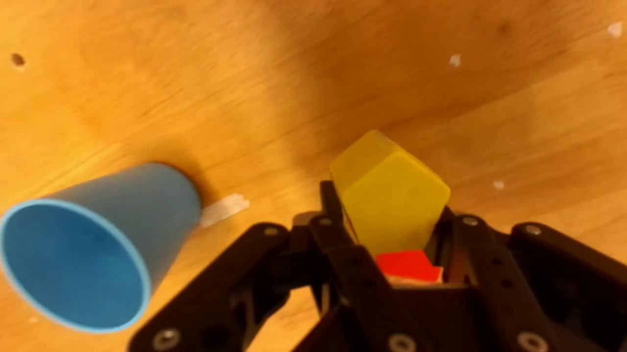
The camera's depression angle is 66 degrees.
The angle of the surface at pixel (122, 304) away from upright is 8 degrees.
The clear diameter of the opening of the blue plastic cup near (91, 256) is 7.2 cm.
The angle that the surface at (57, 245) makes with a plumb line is 2 degrees.
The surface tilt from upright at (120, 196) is 9 degrees.
